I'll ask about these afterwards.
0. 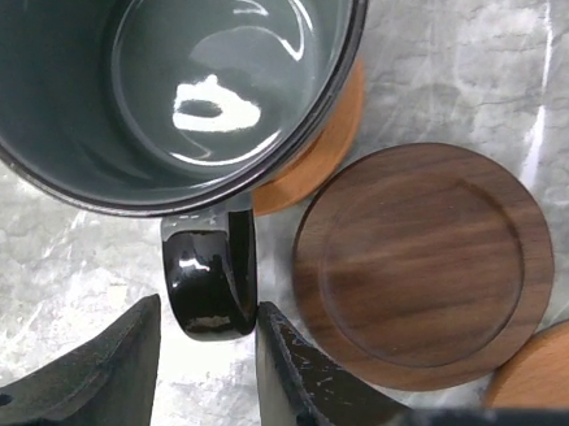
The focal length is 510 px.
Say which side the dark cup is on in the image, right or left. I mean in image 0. left
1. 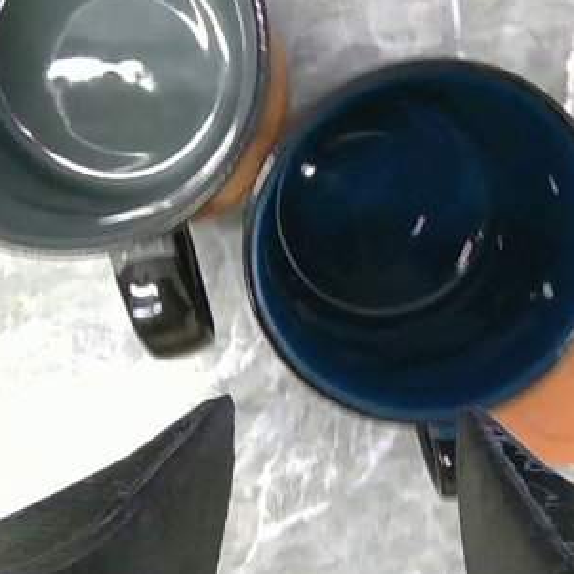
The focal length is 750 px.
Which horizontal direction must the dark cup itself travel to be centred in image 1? left
